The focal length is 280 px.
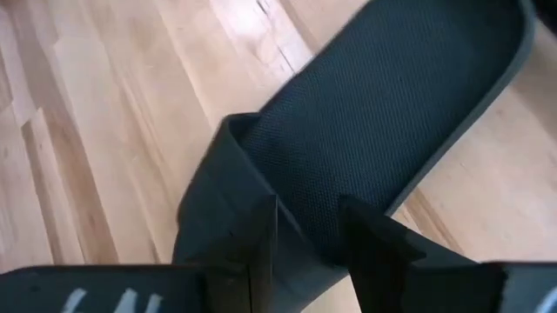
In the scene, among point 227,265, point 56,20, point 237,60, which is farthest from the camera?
point 56,20

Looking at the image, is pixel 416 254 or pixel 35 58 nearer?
pixel 416 254

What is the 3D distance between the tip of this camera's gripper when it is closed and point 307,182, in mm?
41

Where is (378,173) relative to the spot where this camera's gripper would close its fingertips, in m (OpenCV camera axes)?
(0.036, -0.011, 0.030)

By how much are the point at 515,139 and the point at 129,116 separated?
269 millimetres

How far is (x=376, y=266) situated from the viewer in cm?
7.2

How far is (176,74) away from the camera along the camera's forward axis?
224mm

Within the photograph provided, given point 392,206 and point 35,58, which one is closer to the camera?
point 392,206

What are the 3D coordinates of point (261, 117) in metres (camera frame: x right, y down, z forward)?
(-0.013, -0.024, 0.167)

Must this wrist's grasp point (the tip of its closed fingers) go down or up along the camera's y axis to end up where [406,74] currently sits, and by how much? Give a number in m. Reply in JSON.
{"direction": "up", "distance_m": 0.060}

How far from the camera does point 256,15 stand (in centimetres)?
19.8

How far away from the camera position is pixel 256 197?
5.04 inches

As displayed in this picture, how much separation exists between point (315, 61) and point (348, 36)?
0.022m

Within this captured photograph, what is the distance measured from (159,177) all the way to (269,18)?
14.5 centimetres

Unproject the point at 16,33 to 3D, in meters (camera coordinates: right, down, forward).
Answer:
(-0.314, -0.147, 0.330)

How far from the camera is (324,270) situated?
123mm

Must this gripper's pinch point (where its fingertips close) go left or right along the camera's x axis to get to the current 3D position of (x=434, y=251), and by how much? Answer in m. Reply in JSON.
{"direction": "right", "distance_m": 0.024}

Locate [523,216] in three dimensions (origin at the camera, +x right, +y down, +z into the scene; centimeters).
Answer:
(11.2, 2.7, 13.1)

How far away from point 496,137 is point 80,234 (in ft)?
1.071

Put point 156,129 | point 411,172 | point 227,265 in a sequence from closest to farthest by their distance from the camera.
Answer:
point 227,265, point 411,172, point 156,129

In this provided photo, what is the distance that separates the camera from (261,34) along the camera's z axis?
7.67 inches

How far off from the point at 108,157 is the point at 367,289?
252mm

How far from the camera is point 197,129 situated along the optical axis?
0.693 ft

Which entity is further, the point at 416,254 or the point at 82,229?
the point at 82,229

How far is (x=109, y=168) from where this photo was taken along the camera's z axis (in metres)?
0.249

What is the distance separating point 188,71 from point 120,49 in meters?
0.087

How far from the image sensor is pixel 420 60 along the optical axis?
13.9 cm
